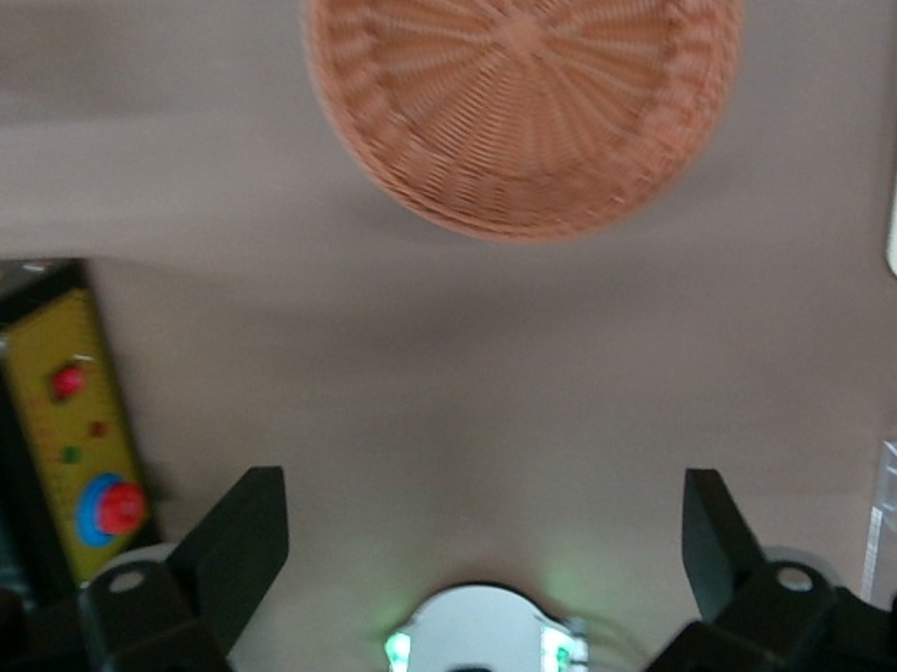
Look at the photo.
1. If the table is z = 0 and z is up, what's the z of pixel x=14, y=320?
About 106 millimeters.
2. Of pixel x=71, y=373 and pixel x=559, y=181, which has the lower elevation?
Pixel x=559, y=181.
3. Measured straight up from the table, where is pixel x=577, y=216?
About 46 millimeters.
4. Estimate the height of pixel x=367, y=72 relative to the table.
About 26 millimeters.
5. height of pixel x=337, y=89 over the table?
About 53 millimeters.
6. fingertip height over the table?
About 399 millimeters.
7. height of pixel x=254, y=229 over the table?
About 0 millimeters.
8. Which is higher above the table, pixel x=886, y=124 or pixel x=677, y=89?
Pixel x=677, y=89.
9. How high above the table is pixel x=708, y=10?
About 42 millimeters.
